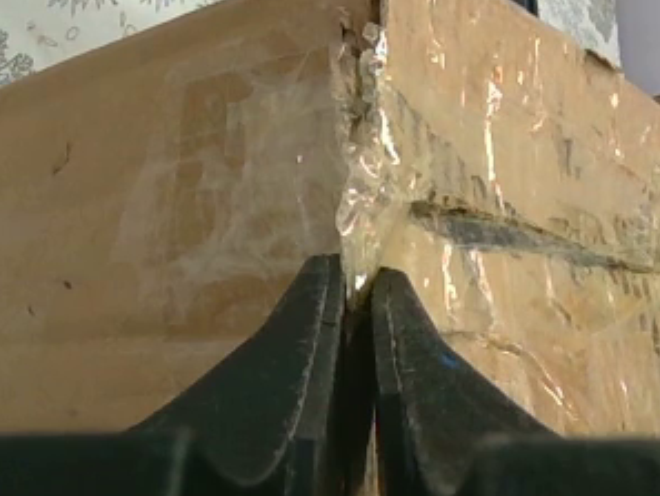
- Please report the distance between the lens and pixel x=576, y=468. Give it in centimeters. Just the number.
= 3.5
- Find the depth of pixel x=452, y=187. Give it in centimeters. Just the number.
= 16.5
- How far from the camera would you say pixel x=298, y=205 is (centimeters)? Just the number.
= 14.8
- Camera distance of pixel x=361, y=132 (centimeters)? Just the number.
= 14.7
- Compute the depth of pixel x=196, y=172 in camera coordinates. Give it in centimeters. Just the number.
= 16.8
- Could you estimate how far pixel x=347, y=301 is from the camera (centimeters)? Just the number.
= 13.8
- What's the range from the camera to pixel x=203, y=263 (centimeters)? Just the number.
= 16.1
